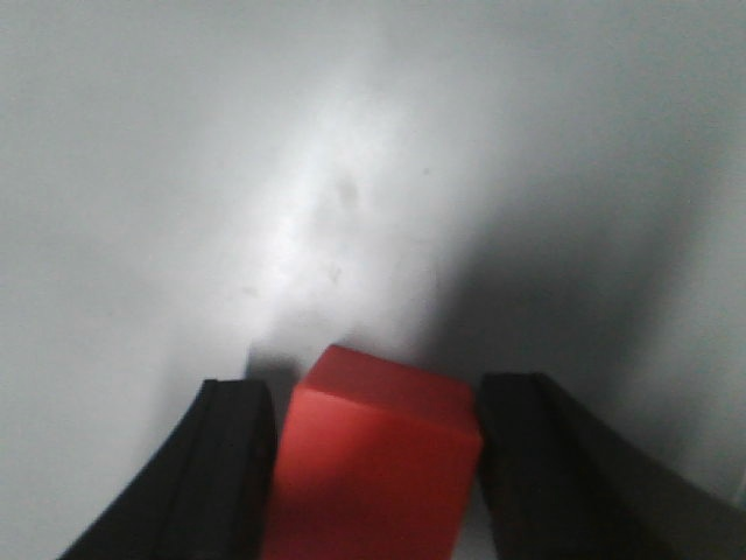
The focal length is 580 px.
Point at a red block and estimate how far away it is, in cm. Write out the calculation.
Pixel: (381, 442)
Edge pixels: (280, 448), (468, 491)
Apparent size = √((468 - 280)² + (491 - 448)²) = 193 px
True size ≈ 3.4 cm
Depth = focal length × true size / apparent size = 580 × 3.4 / 193 = 10.2 cm
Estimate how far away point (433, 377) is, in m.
0.137
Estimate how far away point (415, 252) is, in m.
0.139
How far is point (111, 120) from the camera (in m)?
0.138
